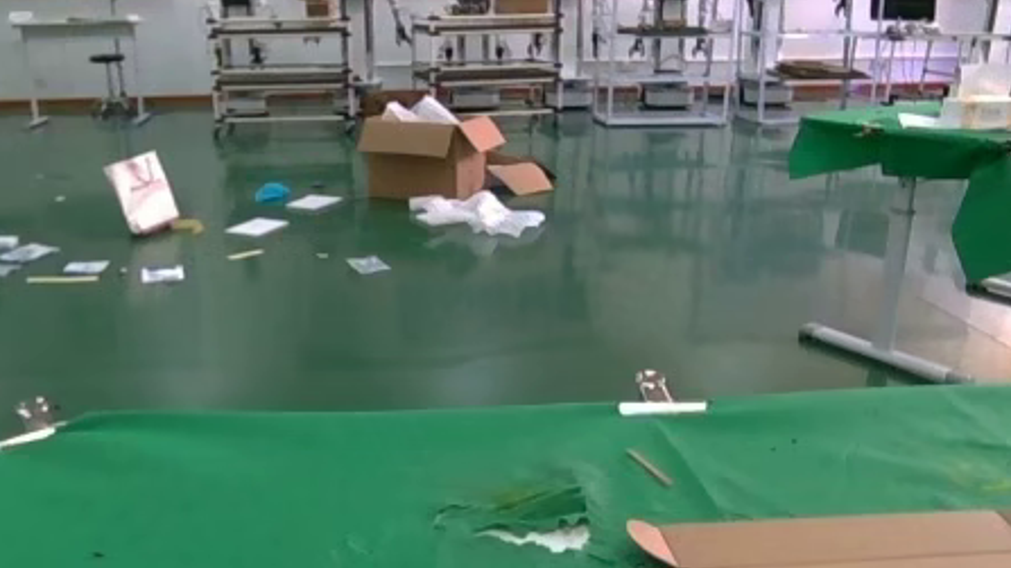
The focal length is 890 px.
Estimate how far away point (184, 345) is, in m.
3.02
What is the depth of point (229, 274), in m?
3.66
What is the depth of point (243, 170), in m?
5.44
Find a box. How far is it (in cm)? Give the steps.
Position in the image: (415, 159)
Edges: (365, 159), (485, 157)
Span in the image = sqrt((485 - 365)^2 + (159 - 157)^2) = 120 px
Physical span: about 63.4 cm
Distance from the camera = focal length * physical span / span in the image = 890 * 63.4 / 120 = 470.2 cm
